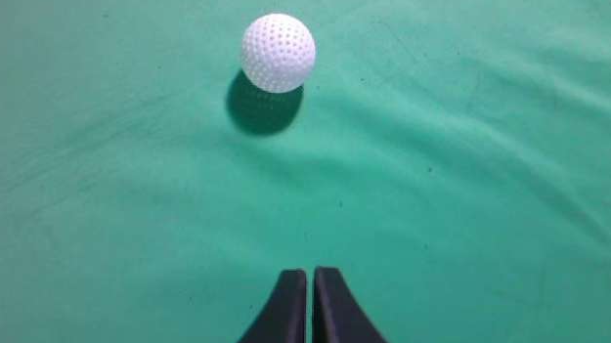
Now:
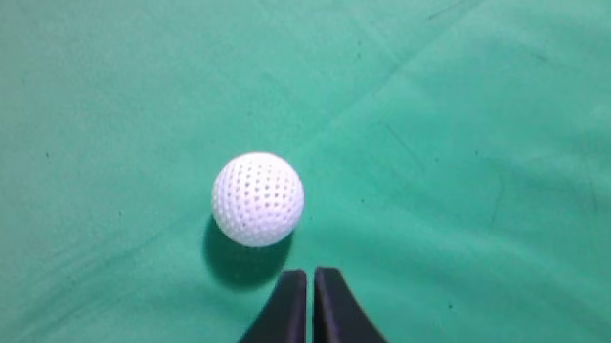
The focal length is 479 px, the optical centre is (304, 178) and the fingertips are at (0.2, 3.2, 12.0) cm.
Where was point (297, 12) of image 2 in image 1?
out of view
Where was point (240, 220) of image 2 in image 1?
[266, 60]
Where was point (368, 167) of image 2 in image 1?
[368, 54]
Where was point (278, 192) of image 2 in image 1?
[296, 42]
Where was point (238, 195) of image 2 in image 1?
[264, 40]
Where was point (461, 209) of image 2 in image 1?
[444, 95]
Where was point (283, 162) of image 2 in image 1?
[301, 24]
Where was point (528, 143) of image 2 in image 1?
[500, 50]
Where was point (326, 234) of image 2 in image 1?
[329, 102]
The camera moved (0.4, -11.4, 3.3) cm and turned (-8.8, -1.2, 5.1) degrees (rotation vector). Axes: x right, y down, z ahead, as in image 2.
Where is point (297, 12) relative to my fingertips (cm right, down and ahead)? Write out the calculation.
In image 1: out of view, so can't triangulate
Depth by eye: about 24.4 cm
Right of the camera = (x - centre x) * depth / focal length = (297 - 304) * 24.4 / 479 = -0.4 cm
Down from the camera = (y - centre y) * depth / focal length = (12 - 178) * 24.4 / 479 = -8.5 cm
Offset = (right, down, depth) - fingertips = (-0.4, -8.5, 24.4) - (0.2, 3.2, 12.0) = (-0.6, -11.7, 12.4) cm
If I closed now, would that point be between the fingertips? no
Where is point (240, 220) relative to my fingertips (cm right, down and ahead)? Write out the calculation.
In image 1: (266, 60)
Lens distortion: small
Without the rotation = (266, 60) rotated by (8.8, 1.2, -5.1) degrees = (260, -18)
Parallax in y = -18 - 220 = -238 px
Pixels from centre = -18 - 178 = -196 px
Depth = (focal length * move down - pixels from centre * move ahead) / parallax = (479 * (-11.4) - (-196) * 3.3) / (-238) = (-5460.6 - (-646.8)) / (-238) = -4813.8 / (-238) = 20.2 cm
Right of the camera = (x - centre x) * depth / focal length = (240 - 304) * 20.2 / 479 = -2.7 cm
Down from the camera = (y - centre y) * depth / focal length = (220 - 178) * 20.2 / 479 = 1.8 cm
Offset = (right, down, depth) - fingertips = (-2.7, 1.8, 20.2) - (0.2, 3.2, 12.0) = (-2.9, -1.4, 8.2) cm
If I closed now, would that point be between the fingertips? no
